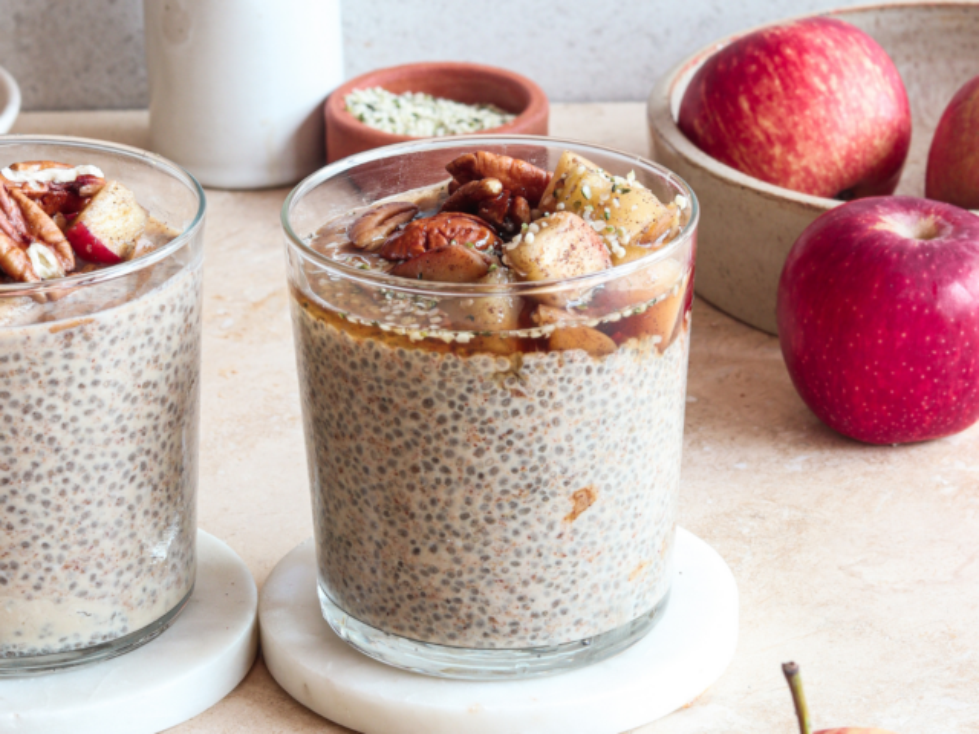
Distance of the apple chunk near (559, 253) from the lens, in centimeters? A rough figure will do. 35cm
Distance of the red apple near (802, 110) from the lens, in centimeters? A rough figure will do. 59cm
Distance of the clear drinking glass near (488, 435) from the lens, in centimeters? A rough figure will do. 36cm
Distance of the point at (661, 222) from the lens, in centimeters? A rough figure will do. 38cm
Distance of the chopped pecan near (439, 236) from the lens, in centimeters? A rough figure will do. 37cm
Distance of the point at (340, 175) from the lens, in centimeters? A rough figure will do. 41cm
